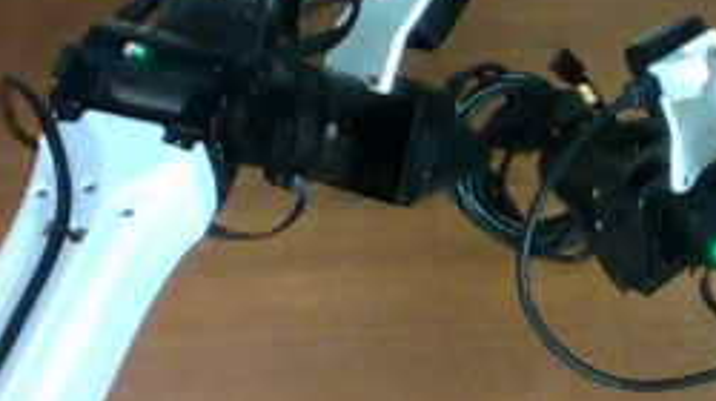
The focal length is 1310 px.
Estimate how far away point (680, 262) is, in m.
0.70
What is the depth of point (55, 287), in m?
0.47
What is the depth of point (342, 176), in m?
0.68
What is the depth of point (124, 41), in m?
0.55
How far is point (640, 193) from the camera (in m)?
0.66
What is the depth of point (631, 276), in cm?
68.5
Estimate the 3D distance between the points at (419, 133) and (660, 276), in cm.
14.8
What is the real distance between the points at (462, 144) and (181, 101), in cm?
24.4
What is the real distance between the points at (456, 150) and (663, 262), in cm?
14.7
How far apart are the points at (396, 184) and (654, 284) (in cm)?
14.6
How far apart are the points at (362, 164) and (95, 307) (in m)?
0.22
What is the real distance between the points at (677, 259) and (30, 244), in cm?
34.3
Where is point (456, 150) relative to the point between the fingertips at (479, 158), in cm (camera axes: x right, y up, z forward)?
-1.3, 0.5, -0.7
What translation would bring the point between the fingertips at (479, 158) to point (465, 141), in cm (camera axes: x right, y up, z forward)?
-0.8, 1.0, -2.3
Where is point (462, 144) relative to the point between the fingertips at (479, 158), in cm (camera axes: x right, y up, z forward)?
-0.9, 0.8, -2.3
